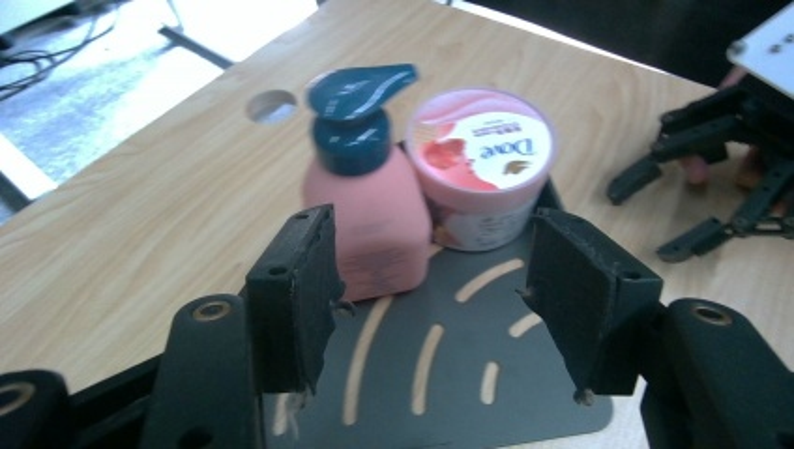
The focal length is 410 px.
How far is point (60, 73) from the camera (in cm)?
148.1
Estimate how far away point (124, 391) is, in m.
0.06
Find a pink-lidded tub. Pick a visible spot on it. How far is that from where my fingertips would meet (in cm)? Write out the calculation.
Where the fingertips would meet: pixel (431, 251), depth ~ 11.4 cm
Pink-lidded tub: pixel (480, 139), depth ~ 25.8 cm
Forward = object depth - fingertip depth = 25.8 - 11.4 = 14.4 cm
Right of the fingertips ~ 4.3 cm
Down from the fingertips ~ -6.2 cm
Distance = sqrt(forward**2 + right**2 + down**2) = sqrt(14.4**2 + 4.3**2 + (-6.2)**2) = 16.3 cm
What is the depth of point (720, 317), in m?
0.07
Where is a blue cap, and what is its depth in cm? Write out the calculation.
Location: (351, 92)
Edges: (361, 67), (369, 172)
Apparent span = sqrt((369 - 361)**2 + (172 - 67)**2) = 105 px
Real span ~ 4.6 cm
Distance = focal length * real span / apparent span = 410 * 4.6 / 105 = 18.0 cm
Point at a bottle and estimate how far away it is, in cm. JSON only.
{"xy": [360, 174], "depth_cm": 19.1}
